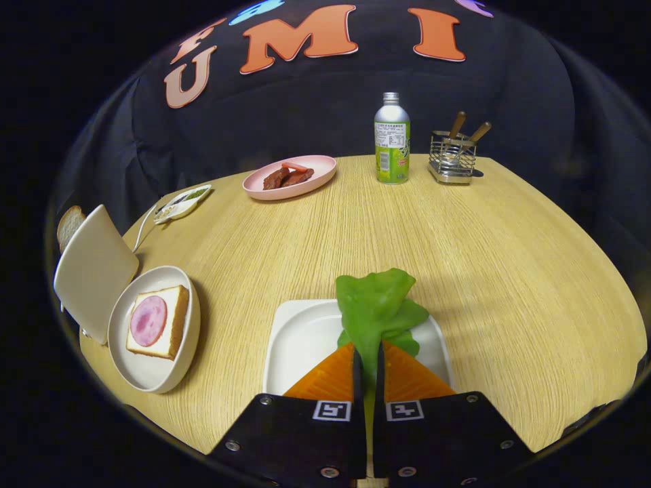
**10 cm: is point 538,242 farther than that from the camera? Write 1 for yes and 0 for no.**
1

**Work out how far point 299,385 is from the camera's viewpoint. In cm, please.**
I'd say 8.4 cm.

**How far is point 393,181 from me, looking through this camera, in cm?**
Maybe 37.8 cm.

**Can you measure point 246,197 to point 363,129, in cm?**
~38.9 cm

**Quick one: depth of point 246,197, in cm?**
The camera is 46.3 cm from point 246,197.

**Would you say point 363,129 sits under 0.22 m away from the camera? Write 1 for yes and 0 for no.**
0

